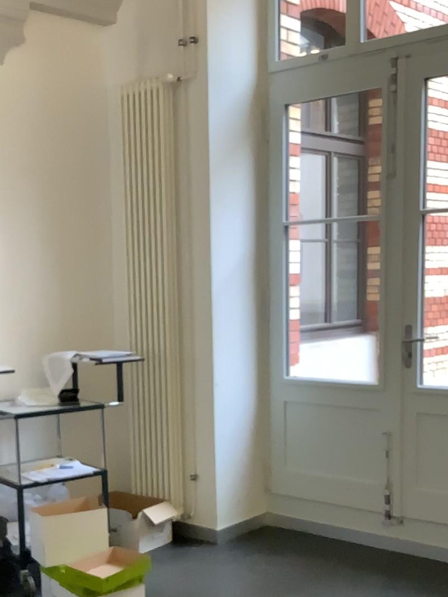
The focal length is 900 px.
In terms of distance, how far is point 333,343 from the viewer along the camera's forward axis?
5.04 metres

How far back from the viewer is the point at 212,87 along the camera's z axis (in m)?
5.09

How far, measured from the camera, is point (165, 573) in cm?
454

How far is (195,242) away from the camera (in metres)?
4.98

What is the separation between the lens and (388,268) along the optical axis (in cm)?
482

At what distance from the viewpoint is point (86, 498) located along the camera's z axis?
4.34 metres

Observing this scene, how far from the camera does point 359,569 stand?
4.55 meters

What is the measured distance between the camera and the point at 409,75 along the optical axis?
4713 millimetres

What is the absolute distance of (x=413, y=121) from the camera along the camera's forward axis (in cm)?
474
